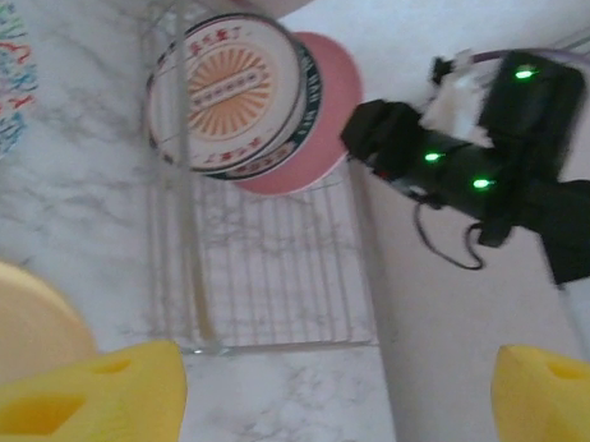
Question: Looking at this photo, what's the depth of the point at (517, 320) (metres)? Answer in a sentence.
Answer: From the viewpoint of this photo, the point at (517, 320) is 0.723 metres away.

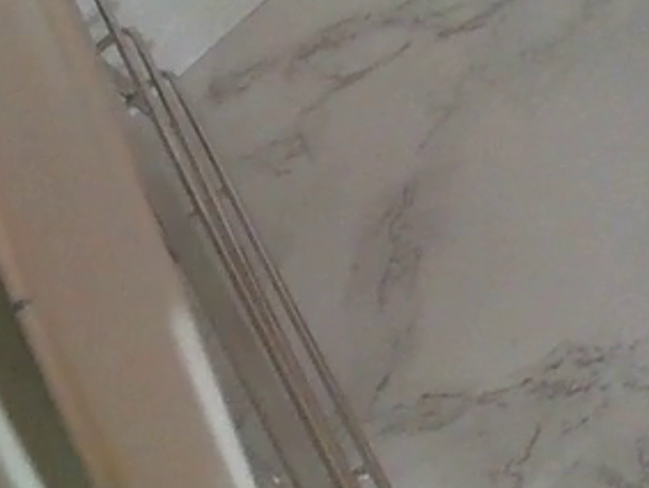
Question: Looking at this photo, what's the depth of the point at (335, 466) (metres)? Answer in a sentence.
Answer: From the viewpoint of this photo, the point at (335, 466) is 0.290 metres away.

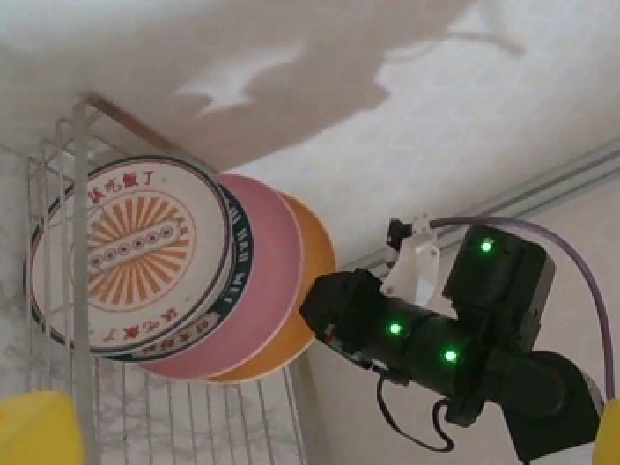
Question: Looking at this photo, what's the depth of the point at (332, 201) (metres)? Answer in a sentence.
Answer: From the viewpoint of this photo, the point at (332, 201) is 0.831 metres away.

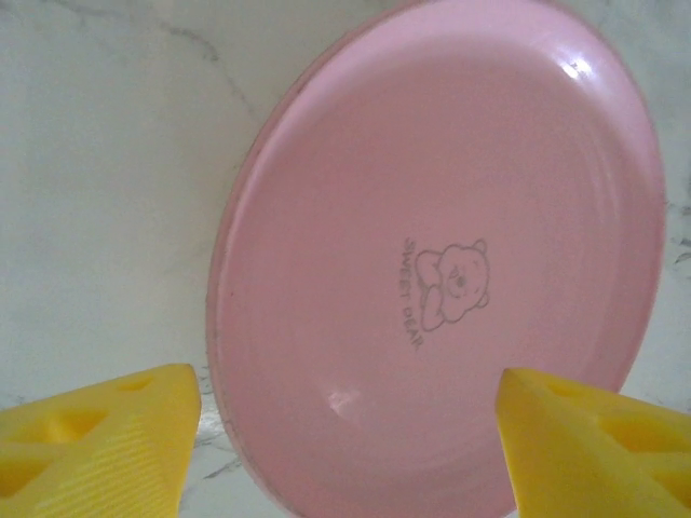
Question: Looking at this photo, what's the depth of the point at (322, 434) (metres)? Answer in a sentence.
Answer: From the viewpoint of this photo, the point at (322, 434) is 0.163 metres away.

